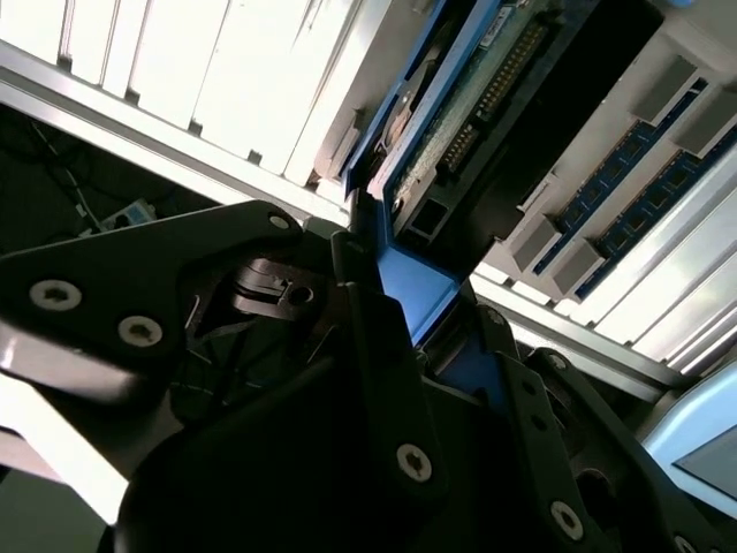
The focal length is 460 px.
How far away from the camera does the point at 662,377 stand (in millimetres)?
383

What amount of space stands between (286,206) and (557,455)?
0.852 feet

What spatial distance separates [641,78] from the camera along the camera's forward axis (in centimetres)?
25.8

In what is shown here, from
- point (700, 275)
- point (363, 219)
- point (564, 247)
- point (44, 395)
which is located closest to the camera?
point (44, 395)

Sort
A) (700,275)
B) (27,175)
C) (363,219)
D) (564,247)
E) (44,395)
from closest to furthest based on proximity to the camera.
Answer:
(44,395) → (363,219) → (564,247) → (700,275) → (27,175)

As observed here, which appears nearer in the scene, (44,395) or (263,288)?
(44,395)

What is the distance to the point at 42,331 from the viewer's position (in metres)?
0.060

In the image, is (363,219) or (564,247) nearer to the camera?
(363,219)

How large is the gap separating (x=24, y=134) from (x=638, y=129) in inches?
52.53

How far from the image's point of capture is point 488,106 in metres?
0.117

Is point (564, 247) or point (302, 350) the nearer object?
point (302, 350)

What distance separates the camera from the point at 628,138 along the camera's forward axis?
0.269 metres

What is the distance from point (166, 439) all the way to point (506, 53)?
0.115 meters

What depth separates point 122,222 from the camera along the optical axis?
121.4 centimetres

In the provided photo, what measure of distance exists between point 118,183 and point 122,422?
1288 millimetres

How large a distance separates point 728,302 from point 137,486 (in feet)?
1.364

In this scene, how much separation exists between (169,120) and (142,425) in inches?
10.30

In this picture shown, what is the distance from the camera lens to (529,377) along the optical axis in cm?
9.8

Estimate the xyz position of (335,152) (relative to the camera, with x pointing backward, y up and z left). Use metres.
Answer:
(-0.285, 0.076, 0.020)

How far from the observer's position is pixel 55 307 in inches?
2.50

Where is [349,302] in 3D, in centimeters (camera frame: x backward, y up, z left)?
(-9.2, -0.6, 0.4)

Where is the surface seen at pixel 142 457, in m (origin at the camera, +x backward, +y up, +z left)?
(-0.061, -0.025, 0.031)

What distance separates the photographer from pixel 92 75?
0.268 m
